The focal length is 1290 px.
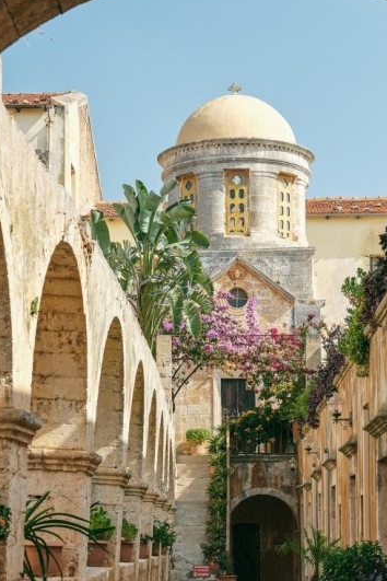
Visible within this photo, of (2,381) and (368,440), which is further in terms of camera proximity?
(368,440)

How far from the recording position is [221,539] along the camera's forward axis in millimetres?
32841

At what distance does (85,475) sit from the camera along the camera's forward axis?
38.6 ft

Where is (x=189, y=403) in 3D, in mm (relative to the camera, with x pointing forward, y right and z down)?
(37786, -112, 3304)

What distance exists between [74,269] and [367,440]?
553 cm

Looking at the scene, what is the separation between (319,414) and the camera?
25022 mm

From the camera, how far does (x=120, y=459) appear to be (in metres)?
14.8

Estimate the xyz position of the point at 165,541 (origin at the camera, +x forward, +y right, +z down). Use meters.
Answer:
(25.35, -0.55, 4.93)

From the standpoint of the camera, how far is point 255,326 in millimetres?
39170

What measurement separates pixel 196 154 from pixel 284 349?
26.3 feet

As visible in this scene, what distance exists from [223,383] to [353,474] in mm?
21787

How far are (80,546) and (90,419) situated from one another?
3.80 feet

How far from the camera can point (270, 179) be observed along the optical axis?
4216 centimetres

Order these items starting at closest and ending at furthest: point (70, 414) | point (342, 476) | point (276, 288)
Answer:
point (70, 414), point (342, 476), point (276, 288)

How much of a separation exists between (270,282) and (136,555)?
2248 cm

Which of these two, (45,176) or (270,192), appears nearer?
(45,176)

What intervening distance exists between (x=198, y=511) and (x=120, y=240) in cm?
1309

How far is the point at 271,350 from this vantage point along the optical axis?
1494 inches

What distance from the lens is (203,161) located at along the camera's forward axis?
42091 millimetres

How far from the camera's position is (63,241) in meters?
10.5

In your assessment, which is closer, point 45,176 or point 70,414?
point 45,176

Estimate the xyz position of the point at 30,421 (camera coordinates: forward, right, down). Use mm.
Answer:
(8583, -1088, 873)

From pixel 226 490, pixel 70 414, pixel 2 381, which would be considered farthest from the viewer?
pixel 226 490
